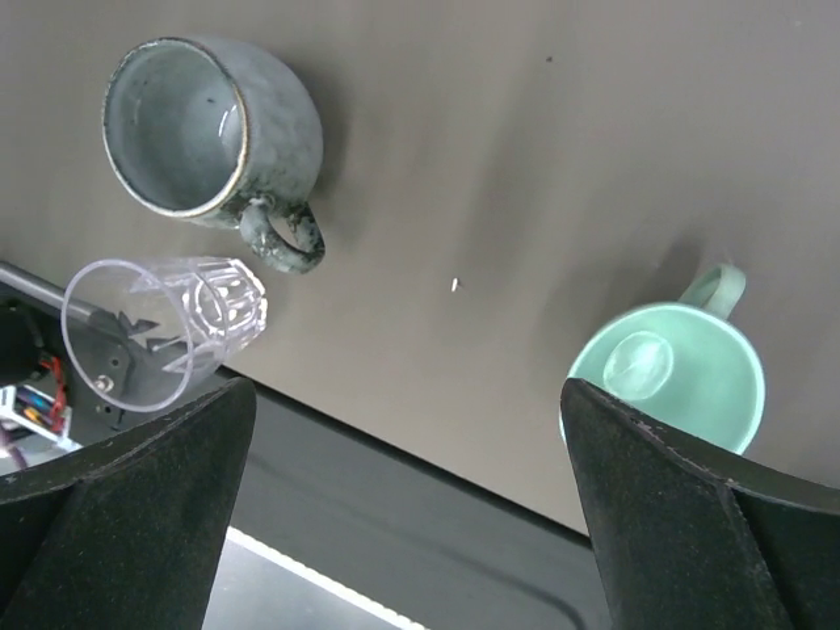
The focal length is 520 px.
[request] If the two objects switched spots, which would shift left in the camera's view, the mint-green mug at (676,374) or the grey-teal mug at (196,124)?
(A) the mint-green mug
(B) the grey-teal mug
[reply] A
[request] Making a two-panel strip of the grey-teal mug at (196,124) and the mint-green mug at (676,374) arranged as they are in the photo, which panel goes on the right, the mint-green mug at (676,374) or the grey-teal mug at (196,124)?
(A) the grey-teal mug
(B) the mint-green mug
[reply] B
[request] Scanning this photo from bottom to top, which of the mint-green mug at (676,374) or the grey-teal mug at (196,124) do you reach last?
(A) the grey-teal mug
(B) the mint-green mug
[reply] A
